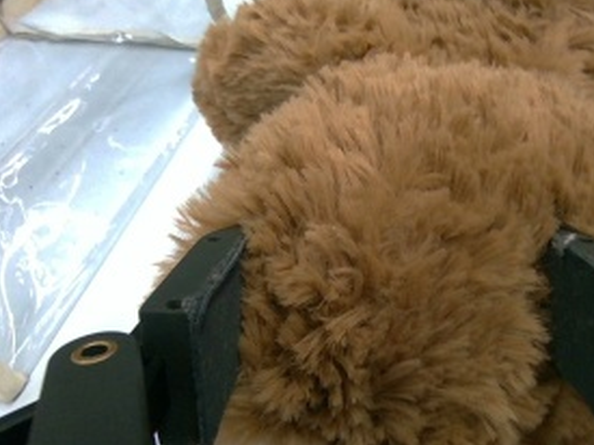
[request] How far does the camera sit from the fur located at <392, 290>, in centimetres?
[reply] ~8.6 centimetres
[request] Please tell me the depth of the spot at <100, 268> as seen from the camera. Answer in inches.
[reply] ~9.6 inches
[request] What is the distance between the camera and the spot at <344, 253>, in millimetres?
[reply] ~89 millimetres
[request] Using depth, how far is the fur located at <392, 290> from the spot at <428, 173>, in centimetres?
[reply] ~2.5 centimetres
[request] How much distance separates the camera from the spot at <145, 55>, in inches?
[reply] ~13.7 inches
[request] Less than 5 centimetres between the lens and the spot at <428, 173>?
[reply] nope
